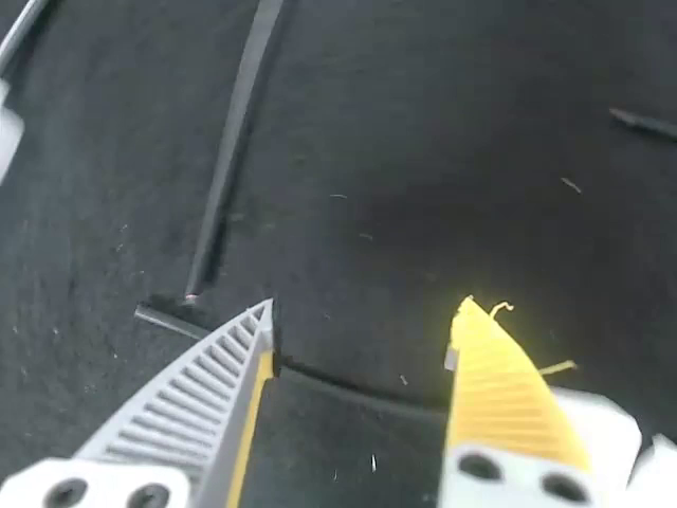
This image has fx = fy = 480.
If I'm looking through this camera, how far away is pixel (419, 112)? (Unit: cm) Maybe 16.7 cm.
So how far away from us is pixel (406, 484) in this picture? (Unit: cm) 18.0 cm, roughly.
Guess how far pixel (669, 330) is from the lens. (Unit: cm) It's about 18.3 cm away.
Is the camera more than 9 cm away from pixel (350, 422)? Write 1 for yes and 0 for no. 1
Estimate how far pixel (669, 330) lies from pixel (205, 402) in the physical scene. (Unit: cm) Just about 17.8 cm.
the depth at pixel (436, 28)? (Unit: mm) It's roughly 164 mm from the lens.
